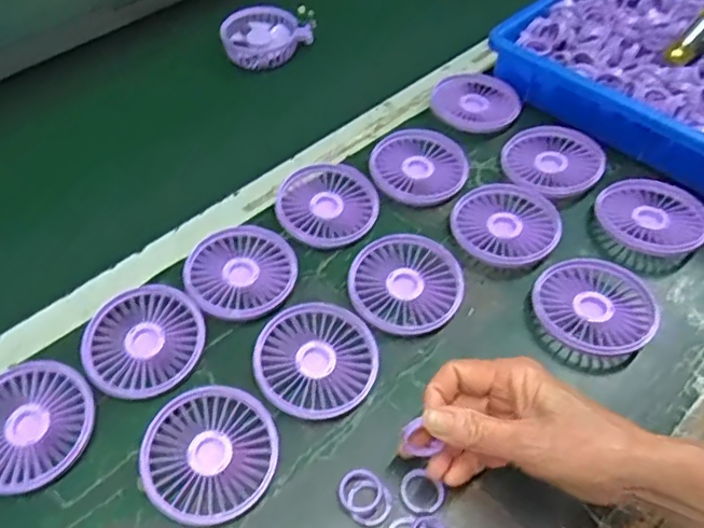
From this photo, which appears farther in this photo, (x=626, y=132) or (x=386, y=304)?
(x=626, y=132)

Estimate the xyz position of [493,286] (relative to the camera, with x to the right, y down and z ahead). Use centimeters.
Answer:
(11.5, 1.8, 50.8)

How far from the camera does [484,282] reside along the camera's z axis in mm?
509

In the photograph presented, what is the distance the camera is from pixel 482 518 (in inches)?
15.67

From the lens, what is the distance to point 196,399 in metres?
0.42

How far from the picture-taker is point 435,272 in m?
0.49

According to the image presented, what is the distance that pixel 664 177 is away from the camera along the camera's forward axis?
57.1 cm

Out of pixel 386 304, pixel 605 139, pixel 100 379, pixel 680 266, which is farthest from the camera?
pixel 605 139

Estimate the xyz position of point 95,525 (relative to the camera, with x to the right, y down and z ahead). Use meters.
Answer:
(-0.164, 0.167, 0.380)

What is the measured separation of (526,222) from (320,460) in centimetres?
26.9

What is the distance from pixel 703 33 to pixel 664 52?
0.03 m

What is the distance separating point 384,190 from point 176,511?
12.38 inches

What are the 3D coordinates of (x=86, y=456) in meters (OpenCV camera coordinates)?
(-0.181, 0.131, 0.404)

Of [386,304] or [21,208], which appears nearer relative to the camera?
[386,304]

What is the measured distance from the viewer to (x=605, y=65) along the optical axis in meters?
0.60

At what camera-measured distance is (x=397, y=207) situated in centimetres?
54.7

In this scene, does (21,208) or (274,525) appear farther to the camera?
(21,208)

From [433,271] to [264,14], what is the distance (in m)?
0.42

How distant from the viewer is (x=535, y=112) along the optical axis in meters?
0.63

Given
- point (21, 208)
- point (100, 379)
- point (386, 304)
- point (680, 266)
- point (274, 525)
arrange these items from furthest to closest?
1. point (21, 208)
2. point (680, 266)
3. point (386, 304)
4. point (100, 379)
5. point (274, 525)

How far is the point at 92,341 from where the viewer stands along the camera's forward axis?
0.45m

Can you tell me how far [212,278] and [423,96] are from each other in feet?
1.02

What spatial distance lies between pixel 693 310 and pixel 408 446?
0.27 m
